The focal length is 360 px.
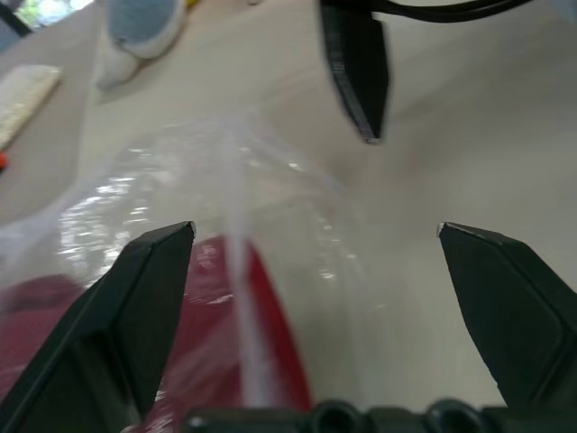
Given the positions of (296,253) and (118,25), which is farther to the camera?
(118,25)

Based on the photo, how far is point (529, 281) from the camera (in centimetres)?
6.7

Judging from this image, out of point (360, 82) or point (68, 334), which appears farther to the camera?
point (360, 82)

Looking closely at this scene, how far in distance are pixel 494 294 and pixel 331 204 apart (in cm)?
11.8

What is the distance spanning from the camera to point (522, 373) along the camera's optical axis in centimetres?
6.7

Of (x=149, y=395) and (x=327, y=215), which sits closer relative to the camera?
(x=149, y=395)

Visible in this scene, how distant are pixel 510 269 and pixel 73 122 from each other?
0.392 m

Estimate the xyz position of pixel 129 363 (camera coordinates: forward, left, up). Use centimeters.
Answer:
(6.3, 2.8, -2.6)

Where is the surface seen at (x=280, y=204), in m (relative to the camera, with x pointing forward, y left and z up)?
(0.200, 0.003, 0.007)

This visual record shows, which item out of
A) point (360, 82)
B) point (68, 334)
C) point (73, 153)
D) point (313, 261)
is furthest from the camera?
point (73, 153)

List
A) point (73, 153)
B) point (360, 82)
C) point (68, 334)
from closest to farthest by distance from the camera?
point (68, 334), point (360, 82), point (73, 153)

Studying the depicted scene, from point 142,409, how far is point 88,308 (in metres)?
0.023

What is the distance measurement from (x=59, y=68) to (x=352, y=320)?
1.449ft

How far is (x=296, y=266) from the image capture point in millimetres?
177

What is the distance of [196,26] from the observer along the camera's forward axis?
35.2 centimetres

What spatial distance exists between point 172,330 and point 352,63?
0.359 feet

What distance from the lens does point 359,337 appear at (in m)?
0.152

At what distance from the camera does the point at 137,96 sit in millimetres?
326

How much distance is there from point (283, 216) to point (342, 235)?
35 millimetres

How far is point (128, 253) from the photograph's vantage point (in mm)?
75

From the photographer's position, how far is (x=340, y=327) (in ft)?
0.512

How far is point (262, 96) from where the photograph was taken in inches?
9.97

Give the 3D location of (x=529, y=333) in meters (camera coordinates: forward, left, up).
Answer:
(0.066, -0.046, -0.022)
